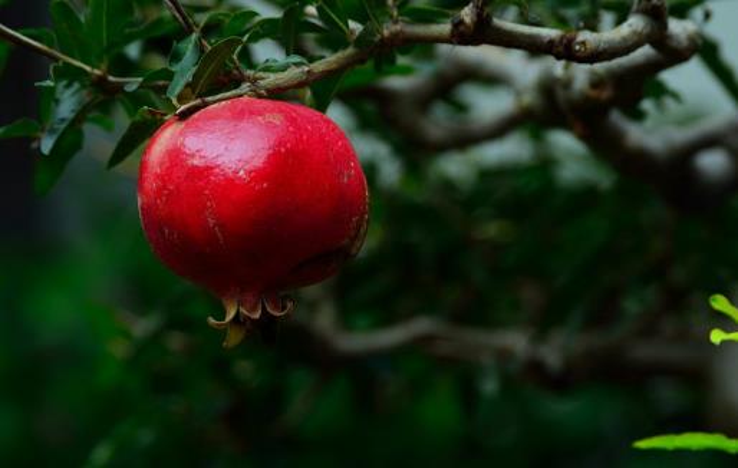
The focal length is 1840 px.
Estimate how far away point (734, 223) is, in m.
1.043
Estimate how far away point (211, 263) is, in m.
0.659
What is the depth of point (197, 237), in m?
0.648
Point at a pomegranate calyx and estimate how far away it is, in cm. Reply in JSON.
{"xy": [249, 315], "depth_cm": 66.9}
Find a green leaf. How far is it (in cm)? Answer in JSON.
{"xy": [63, 112], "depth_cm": 76.2}
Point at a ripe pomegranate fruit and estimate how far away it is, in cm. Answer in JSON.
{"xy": [253, 204], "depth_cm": 64.2}
